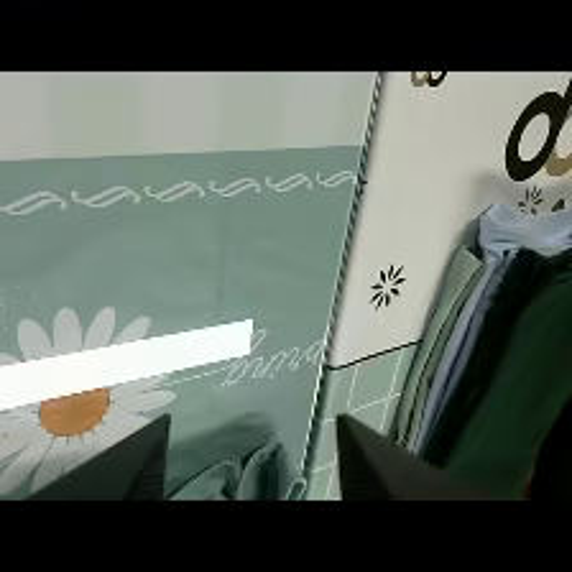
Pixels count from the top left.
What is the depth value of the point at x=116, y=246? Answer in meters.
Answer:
around 0.307 m
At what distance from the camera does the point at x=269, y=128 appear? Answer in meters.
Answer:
around 0.331 m
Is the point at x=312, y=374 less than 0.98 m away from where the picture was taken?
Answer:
yes
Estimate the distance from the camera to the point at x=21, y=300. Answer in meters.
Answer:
around 0.290 m
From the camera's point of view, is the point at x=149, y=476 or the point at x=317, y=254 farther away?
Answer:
the point at x=317, y=254
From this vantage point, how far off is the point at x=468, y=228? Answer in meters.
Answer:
around 0.467 m
